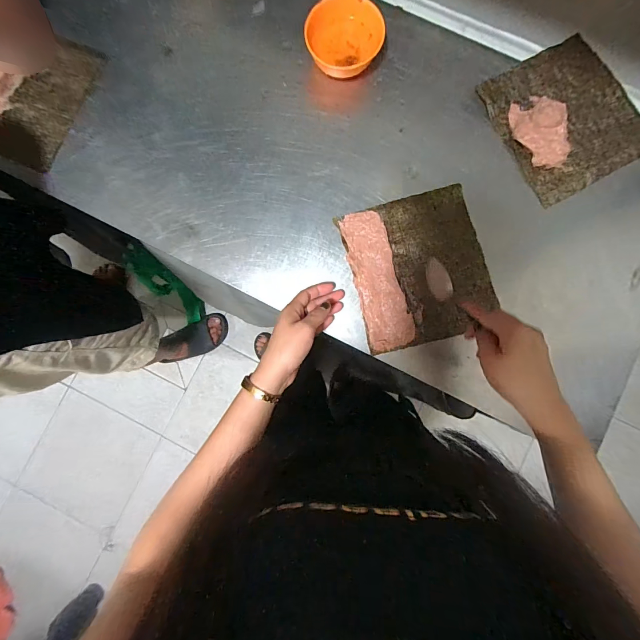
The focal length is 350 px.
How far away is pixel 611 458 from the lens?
1.39 meters

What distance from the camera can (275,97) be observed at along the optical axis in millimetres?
498

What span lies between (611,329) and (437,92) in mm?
404

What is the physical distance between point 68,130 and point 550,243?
0.70 metres

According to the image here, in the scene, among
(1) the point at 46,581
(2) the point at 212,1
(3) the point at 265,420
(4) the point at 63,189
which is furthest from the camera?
(1) the point at 46,581

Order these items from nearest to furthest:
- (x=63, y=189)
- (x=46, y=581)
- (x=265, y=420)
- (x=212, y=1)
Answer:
(x=265, y=420) < (x=63, y=189) < (x=212, y=1) < (x=46, y=581)

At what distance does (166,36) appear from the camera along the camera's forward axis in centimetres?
49.0

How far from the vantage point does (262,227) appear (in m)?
0.48

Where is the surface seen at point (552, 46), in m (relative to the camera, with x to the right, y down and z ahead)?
(0.337, -0.400, 0.505)

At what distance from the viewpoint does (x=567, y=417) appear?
335 mm

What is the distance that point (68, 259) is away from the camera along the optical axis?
909 mm

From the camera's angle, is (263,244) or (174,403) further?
(174,403)

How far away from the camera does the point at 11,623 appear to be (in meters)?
1.19

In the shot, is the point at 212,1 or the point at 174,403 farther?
the point at 174,403

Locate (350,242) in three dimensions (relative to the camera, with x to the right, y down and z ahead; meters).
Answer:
(0.039, -0.107, 0.474)

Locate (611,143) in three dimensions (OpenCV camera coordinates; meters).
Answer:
(0.407, -0.250, 0.499)

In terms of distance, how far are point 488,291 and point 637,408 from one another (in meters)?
1.64

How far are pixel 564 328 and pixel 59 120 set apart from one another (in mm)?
773

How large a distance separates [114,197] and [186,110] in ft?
0.55

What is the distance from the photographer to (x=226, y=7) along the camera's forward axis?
0.49 metres

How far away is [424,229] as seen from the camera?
48.3 cm

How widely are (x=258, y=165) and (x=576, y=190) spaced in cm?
44.8
